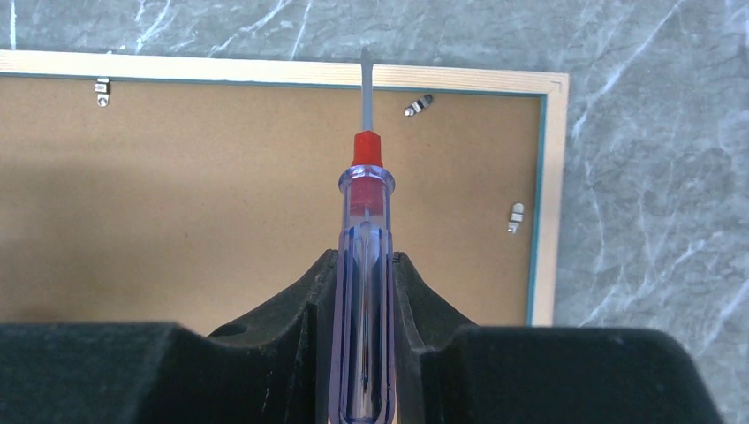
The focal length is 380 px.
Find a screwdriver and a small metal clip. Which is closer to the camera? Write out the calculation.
Screwdriver: pixel (362, 364), depth ≈ 10.9 cm
Small metal clip: pixel (102, 81), depth ≈ 27.7 cm
Comparison: 10.9 < 27.7
Closer to the camera: screwdriver
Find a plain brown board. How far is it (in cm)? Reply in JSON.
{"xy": [170, 205], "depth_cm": 28.6}
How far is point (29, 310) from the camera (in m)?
0.29
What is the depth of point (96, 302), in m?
0.29
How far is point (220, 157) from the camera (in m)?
0.28
